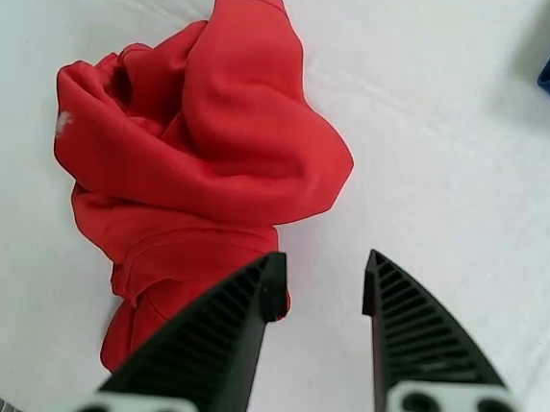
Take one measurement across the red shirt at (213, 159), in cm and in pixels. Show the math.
Physical size ≈ 14.4 cm
Endpoints: (77, 224), (314, 112)
Apparent size = √((314 − 77)² + (224 − 112)²) = 262 px
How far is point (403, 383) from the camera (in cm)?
8.0
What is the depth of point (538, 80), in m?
0.223
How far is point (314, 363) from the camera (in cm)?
25.9
